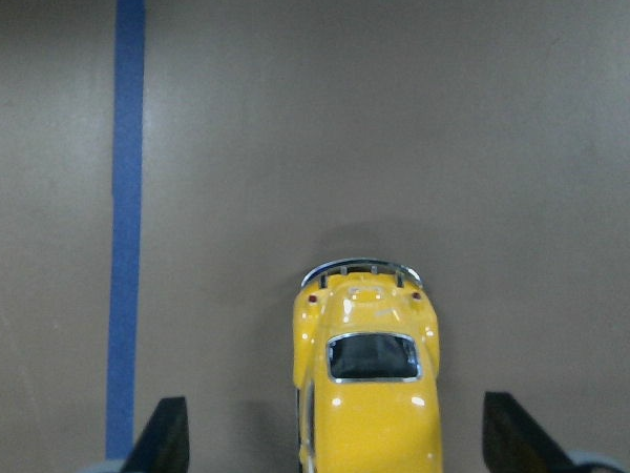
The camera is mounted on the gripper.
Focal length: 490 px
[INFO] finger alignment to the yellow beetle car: Right: 1.0 cm; up: 3.2 cm.
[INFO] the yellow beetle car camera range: 15.1 cm.
